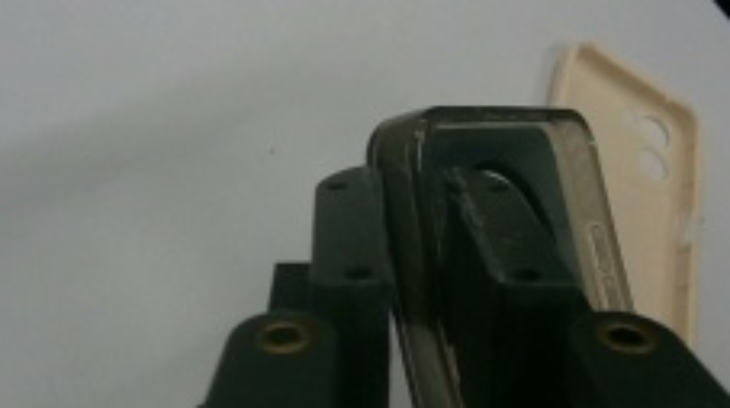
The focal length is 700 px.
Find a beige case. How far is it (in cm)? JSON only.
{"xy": [644, 126], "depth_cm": 33.5}
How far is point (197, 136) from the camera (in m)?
0.234
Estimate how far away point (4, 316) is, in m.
0.185
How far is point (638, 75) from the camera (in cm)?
33.8
